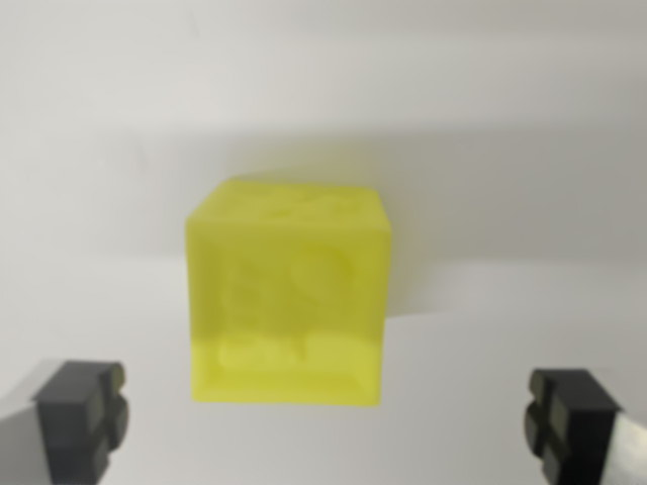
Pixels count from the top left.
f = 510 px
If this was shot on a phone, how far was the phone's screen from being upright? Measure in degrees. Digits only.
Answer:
73
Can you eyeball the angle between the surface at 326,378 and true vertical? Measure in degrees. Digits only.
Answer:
66
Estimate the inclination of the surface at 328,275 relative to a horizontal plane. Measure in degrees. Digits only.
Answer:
3
